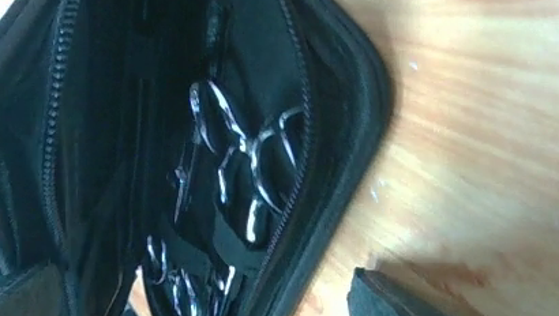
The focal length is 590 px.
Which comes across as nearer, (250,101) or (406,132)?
(406,132)

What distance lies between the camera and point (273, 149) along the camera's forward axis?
15.0 centimetres

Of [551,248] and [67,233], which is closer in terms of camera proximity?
[551,248]

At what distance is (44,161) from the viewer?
0.136 metres

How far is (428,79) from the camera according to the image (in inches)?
4.61

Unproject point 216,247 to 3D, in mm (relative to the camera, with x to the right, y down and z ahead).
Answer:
(-20, 28, 184)

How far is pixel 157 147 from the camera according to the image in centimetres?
18.5

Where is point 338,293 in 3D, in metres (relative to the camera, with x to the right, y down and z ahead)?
(0.017, 0.039, 0.166)

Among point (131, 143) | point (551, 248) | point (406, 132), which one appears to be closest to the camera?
point (551, 248)

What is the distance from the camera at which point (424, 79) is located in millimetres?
118

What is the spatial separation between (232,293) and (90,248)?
0.048 meters

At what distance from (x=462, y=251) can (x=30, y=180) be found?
98mm

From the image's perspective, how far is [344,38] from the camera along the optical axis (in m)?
0.127

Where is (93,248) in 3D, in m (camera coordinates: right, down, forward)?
(-0.055, 0.027, 0.167)

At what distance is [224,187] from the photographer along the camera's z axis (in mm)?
171

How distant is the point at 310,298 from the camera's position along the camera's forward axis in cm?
18.2

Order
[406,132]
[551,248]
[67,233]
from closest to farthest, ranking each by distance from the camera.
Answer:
[551,248]
[406,132]
[67,233]

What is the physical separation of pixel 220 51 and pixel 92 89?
0.035 metres

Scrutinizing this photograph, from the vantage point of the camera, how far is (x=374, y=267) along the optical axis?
148 millimetres

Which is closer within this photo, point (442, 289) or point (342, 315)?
point (442, 289)

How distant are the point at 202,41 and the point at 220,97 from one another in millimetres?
16

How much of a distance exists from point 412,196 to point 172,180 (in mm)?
88

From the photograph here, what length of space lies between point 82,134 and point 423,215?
8.6 centimetres
